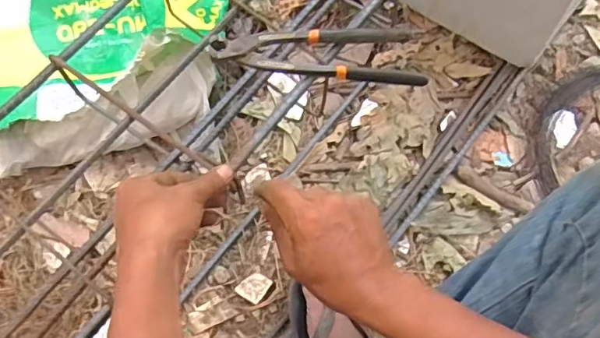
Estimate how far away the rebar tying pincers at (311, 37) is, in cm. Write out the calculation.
Endpoints: (215, 59), (412, 72)
True size ~ 20.2 cm
Size in the image = sqrt((412 - 215)**2 + (72 - 59)**2) = 197 px
Focal length ~ 520 px
Distance from the camera = focal length * true size / size in the image = 520 * 20.2 / 197 = 53.3 cm
